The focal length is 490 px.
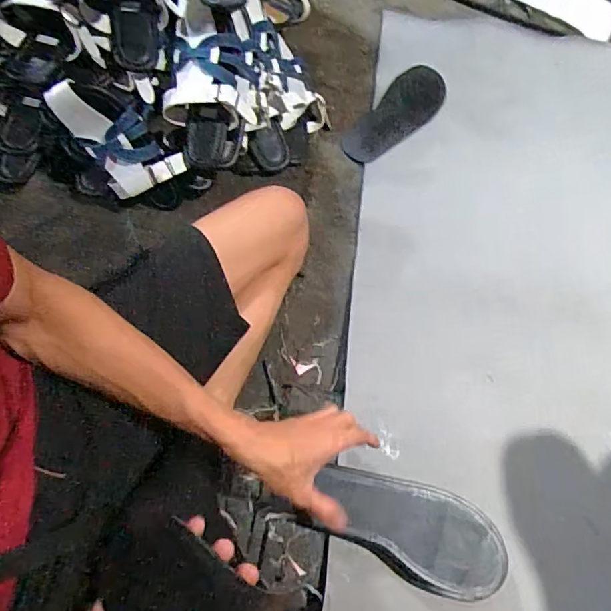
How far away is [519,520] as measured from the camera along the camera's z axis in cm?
68.2

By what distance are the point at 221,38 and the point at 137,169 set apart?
20.3 cm

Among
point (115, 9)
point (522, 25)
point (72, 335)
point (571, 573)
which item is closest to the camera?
point (72, 335)

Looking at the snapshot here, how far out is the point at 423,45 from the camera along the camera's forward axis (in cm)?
93.3

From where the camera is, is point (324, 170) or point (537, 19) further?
point (537, 19)

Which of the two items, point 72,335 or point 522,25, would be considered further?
point 522,25

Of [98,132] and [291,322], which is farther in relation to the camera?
[291,322]

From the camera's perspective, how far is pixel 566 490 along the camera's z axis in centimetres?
69.3

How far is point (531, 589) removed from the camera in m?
0.650

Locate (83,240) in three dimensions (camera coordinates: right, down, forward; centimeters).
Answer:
(-35.6, -10.4, 77.7)

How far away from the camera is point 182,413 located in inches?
18.85

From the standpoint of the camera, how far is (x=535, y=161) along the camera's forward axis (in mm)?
913

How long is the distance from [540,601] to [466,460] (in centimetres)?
19.8

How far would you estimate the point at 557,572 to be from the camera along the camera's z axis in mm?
663

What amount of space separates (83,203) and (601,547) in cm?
90.8

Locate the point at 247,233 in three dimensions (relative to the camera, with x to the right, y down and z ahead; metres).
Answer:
(-0.076, -0.094, 0.639)

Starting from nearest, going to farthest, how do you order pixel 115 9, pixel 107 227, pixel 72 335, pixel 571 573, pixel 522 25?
pixel 72 335
pixel 115 9
pixel 571 573
pixel 107 227
pixel 522 25

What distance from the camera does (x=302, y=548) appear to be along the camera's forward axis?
612mm

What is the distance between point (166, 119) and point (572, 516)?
2.601ft

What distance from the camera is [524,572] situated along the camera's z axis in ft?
2.154

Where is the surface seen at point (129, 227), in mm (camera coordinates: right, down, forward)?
(-283, -125, 783)

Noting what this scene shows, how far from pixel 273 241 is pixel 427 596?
49.4cm

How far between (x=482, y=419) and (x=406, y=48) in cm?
69.8
